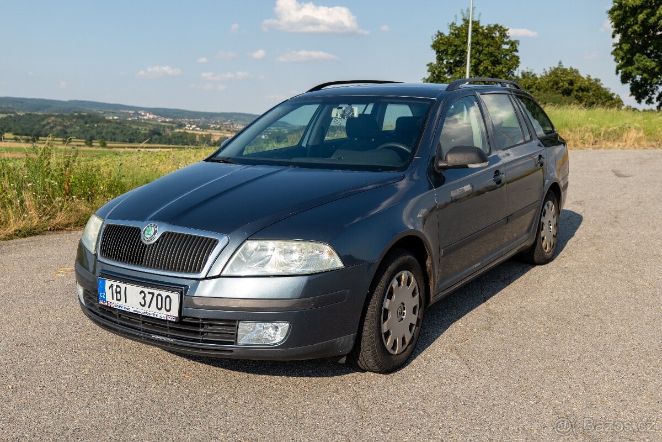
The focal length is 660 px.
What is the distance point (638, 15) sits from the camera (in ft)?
149

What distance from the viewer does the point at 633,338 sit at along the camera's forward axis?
174 inches

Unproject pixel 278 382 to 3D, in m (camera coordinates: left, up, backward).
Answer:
(0.30, -0.91, -3.73)

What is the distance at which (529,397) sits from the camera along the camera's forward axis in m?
3.53

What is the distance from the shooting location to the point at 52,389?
11.8ft

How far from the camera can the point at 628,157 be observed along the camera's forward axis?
16.4 meters

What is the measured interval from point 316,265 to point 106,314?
50.7 inches

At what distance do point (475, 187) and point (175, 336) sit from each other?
2422mm

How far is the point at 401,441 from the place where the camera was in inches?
121

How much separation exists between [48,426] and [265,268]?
1291 mm

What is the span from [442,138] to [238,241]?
1869 millimetres

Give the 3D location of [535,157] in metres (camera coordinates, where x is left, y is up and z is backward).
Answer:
(-1.85, 0.58, -5.94)

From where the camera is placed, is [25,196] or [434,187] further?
[25,196]

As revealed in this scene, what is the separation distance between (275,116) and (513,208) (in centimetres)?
210

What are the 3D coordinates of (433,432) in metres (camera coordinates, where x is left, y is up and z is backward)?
(-0.49, -1.01, -3.15)

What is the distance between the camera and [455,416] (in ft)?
10.9

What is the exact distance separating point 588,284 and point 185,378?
12.1ft

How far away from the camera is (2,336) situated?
4387 mm

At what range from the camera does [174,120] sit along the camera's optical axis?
23.2 meters

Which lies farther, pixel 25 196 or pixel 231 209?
pixel 25 196

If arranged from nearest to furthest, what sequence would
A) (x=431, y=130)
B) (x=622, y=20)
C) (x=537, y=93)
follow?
(x=431, y=130) → (x=622, y=20) → (x=537, y=93)

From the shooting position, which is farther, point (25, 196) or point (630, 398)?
point (25, 196)

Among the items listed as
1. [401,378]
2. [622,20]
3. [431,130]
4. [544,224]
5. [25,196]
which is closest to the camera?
[401,378]
